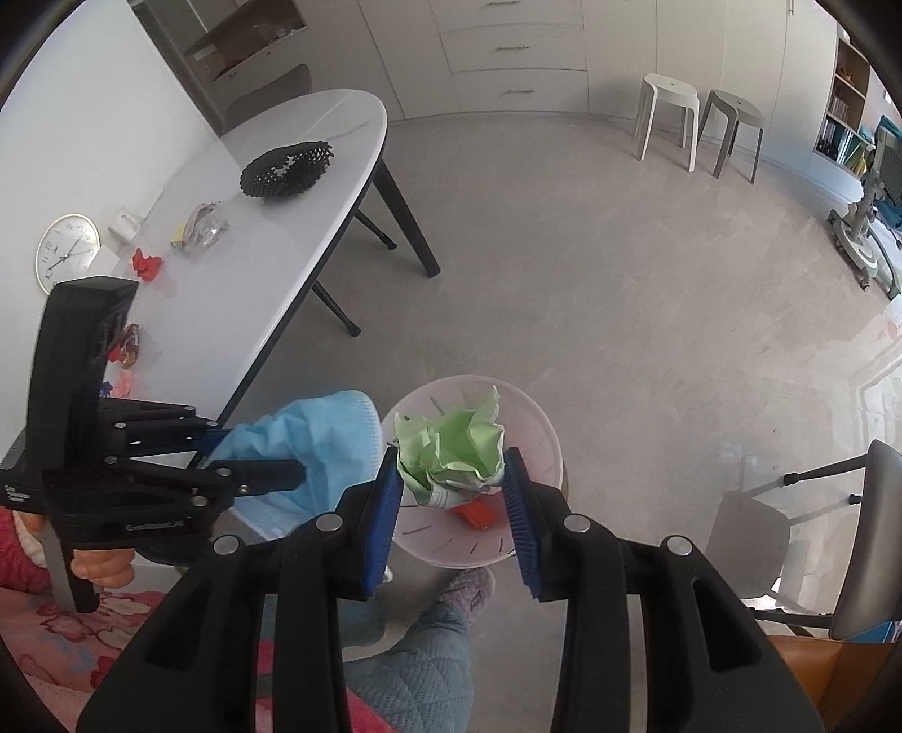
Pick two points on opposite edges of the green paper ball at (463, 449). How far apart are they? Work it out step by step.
Real size ≈ 3.5 cm
Edges: (396, 468), (503, 438)
Size in the image = √((503 - 396)² + (468 - 438)²) = 111 px
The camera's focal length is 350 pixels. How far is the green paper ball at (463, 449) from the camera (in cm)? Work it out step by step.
Depth = focal length · real size / size in the image = 350 · 3.5 / 111 = 11.0 cm
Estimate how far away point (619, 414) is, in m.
0.89
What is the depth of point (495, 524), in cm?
54.7
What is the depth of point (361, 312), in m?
1.24
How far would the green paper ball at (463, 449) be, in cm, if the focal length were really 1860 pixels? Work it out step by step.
Depth = focal length · real size / size in the image = 1860 · 3.5 / 111 = 58.6 cm
